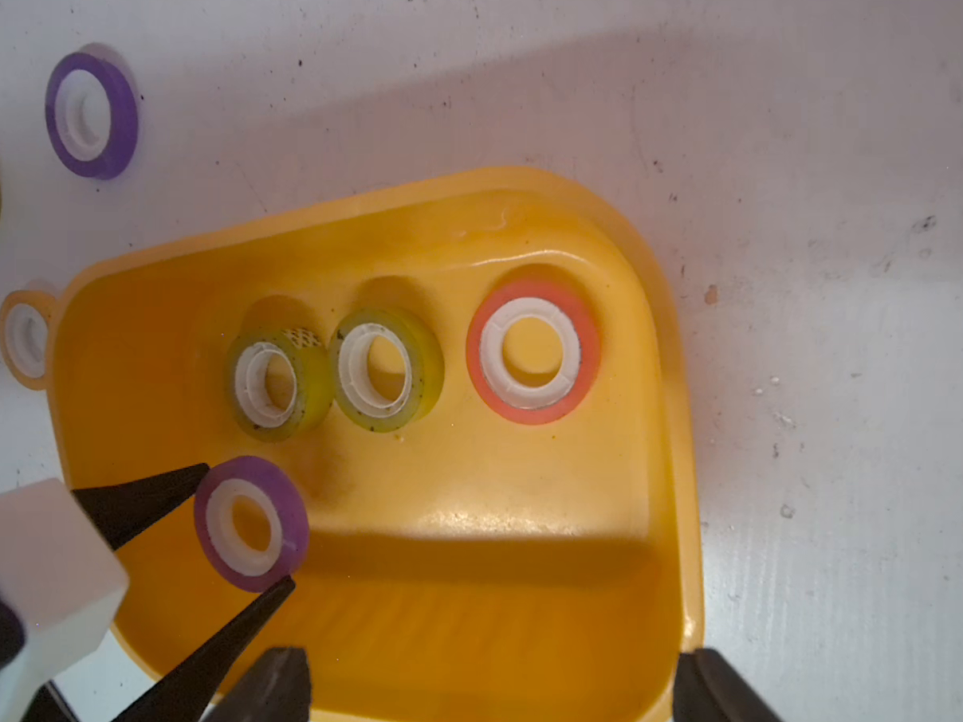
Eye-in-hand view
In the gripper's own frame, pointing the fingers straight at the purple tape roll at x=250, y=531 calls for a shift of 0.12 m to the left and 0.08 m down.
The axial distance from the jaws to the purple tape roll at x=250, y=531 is 0.12 m.
